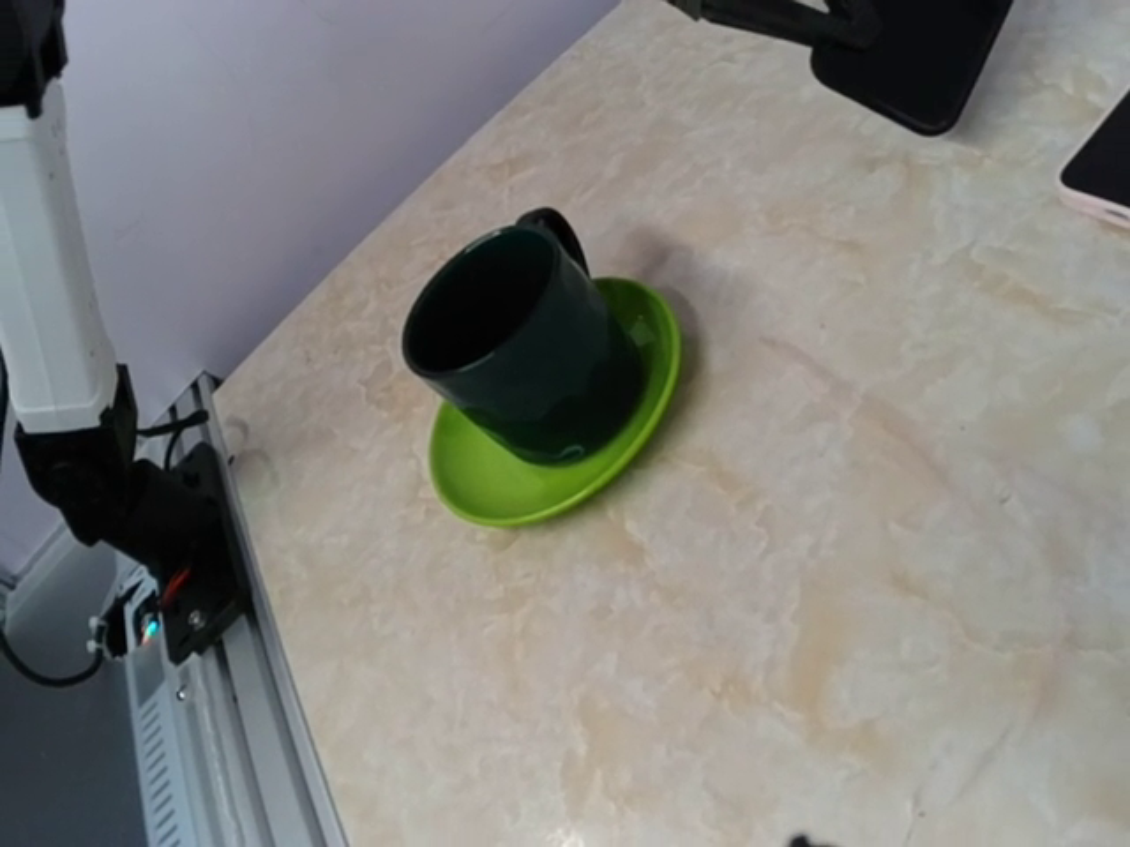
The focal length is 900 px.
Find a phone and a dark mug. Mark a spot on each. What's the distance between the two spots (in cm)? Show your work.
Phone: pixel (1097, 175), depth ~ 33.8 cm
Dark mug: pixel (523, 327), depth ~ 36.6 cm
Difference across the image ~ 25.0 cm
Depth difference = 36.6 - 33.8 = 2.8 cm
Total distance = sqrt(difference across the image**2 + depth difference**2) = sqrt(25.0**2 + 2.8**2) = 25.2 cm
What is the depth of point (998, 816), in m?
0.244
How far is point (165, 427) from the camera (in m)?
0.632
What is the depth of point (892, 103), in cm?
39.5
